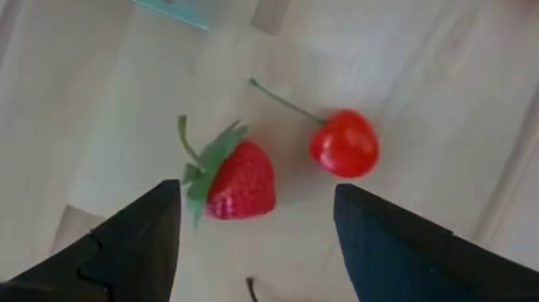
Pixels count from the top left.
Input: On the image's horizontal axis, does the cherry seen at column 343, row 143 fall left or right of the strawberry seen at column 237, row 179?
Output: right
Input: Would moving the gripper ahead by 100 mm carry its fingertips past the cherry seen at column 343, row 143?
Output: yes
